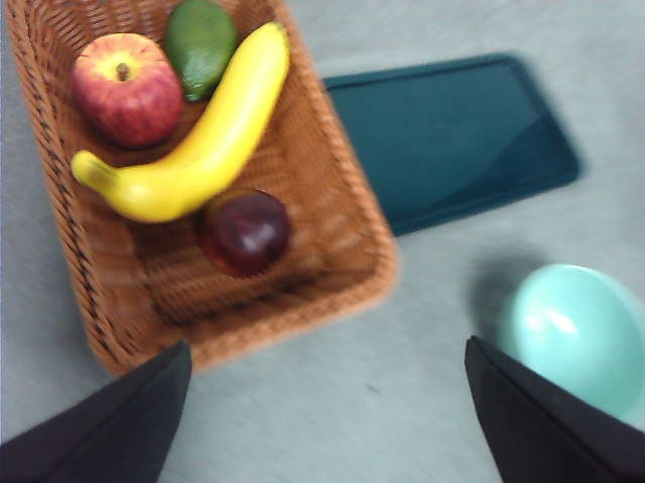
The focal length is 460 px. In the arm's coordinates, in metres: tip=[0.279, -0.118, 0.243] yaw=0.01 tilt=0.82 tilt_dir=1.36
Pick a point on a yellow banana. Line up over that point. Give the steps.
Yellow banana: pixel (206, 141)
Where the gripper would land: (260, 417)
Error right in the picture ≈ -0.054 m
Error up in the picture ≈ 0.174 m
Picture right, in the arm's axes = (cos(yaw), sin(yaw)) = (cos(0.01), sin(0.01)) = (1.000, 0.010)
Picture up, in the arm's axes = (-sin(yaw), cos(yaw)) = (-0.010, 1.000)
Move = error right × picture right + error up × picture up = -0.054 × (1.000, 0.010) + 0.174 × (-0.010, 1.000) = (-0.056, 0.173) m
Target = tip + move = (0.279, -0.118) + (-0.056, 0.173) = (0.223, 0.055) m
Length of the move = √((-0.056)² + 0.173²) = 0.182 m
Lined up before moving (within 0.02 m)? 0.182 ≥ 0.02, so no
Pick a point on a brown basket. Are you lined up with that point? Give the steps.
Brown basket: pixel (342, 202)
Where the gripper would land: (260, 417)
Error right in the picture ≈ 0.045 m
Error up in the picture ≈ 0.144 m
Picture right, in the arm's axes = (cos(yaw), sin(yaw)) = (cos(0.01), sin(0.01)) = (1.000, 0.010)
Picture up, in the arm's axes = (-sin(yaw), cos(yaw)) = (-0.010, 1.000)
Move = error right × picture right + error up × picture up = 0.045 × (1.000, 0.010) + 0.144 × (-0.010, 1.000) = (0.044, 0.144) m
Target = tip + move = (0.279, -0.118) + (0.044, 0.144) = (0.323, 0.026) m
Length of the move = √(0.044² + 0.144²) = 0.151 m
Lined up (within 0.02 m)? 0.151 ≥ 0.02, so no
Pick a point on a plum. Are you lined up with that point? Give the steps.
Plum: pixel (245, 231)
Where the gripper would land: (260, 417)
Error right in the picture ≈ -0.023 m
Error up in the picture ≈ 0.102 m
Picture right, in the arm's axes = (cos(yaw), sin(yaw)) = (cos(0.01), sin(0.01)) = (1.000, 0.010)
Picture up, in the arm's axes = (-sin(yaw), cos(yaw)) = (-0.010, 1.000)
Move = error right × picture right + error up × picture up = -0.023 × (1.000, 0.010) + 0.102 × (-0.010, 1.000) = (-0.024, 0.102) m
Target = tip + move = (0.279, -0.118) + (-0.024, 0.102) = (0.255, -0.016) m
Length of the move = √((-0.024)² + 0.102²) = 0.105 m
Lined up (within 0.02 m)? 0.105 ≥ 0.02, so no
